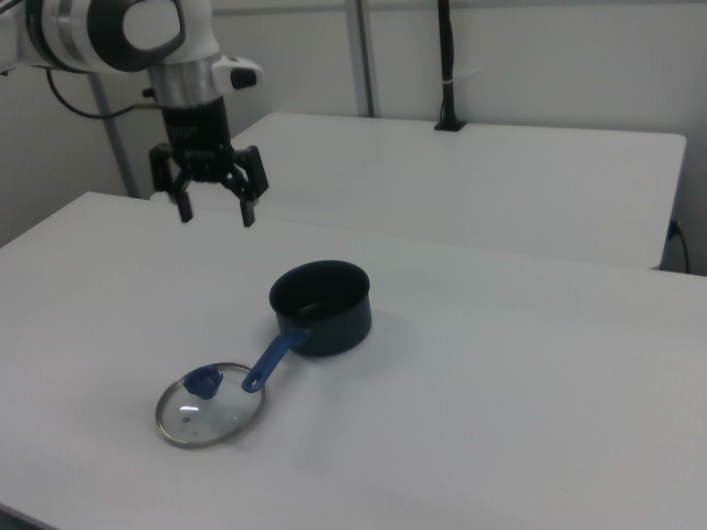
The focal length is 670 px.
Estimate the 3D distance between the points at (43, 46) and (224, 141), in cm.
21.8
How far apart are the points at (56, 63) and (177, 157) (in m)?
0.18
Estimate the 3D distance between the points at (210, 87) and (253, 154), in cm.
9.6
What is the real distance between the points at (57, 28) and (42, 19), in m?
0.02
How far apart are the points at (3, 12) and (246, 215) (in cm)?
34.1
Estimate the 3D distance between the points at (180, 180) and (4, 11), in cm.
26.4
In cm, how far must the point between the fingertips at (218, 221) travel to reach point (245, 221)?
4.9
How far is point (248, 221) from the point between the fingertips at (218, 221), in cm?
5.1
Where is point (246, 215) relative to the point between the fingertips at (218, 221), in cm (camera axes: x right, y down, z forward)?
4.3, -0.5, -3.1
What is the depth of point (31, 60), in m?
0.71
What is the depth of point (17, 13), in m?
0.68
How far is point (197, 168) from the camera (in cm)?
84.0
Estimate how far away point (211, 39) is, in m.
0.76
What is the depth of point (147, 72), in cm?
76.4
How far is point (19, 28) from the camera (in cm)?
68.7
